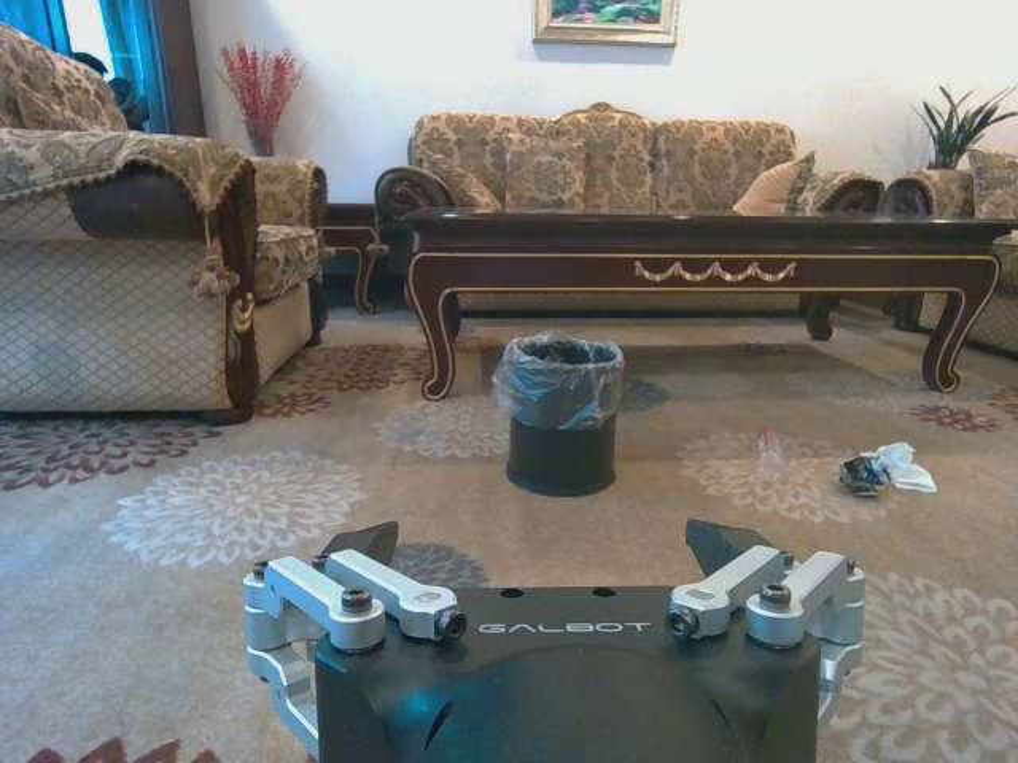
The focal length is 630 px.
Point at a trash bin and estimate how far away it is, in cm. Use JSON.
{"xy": [557, 380], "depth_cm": 116.1}
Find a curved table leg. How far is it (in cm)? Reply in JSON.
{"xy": [963, 309], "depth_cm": 183.2}
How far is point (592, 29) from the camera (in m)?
3.431
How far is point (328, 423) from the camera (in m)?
1.605
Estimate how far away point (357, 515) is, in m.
1.149
